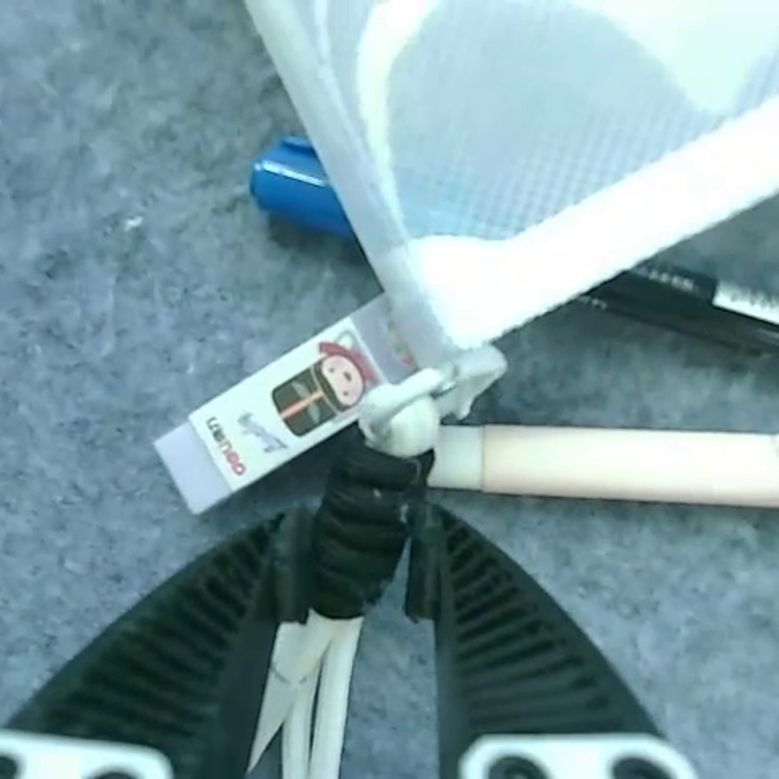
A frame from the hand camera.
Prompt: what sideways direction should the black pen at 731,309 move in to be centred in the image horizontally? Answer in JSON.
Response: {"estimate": "left"}

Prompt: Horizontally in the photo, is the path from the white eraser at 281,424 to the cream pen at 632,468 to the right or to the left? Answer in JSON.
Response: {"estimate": "right"}

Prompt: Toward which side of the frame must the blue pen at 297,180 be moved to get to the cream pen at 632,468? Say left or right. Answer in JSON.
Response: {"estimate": "right"}

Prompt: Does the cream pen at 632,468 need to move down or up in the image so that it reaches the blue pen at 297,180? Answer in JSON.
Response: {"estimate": "up"}

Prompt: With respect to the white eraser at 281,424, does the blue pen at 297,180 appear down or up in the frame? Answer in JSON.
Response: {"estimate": "up"}

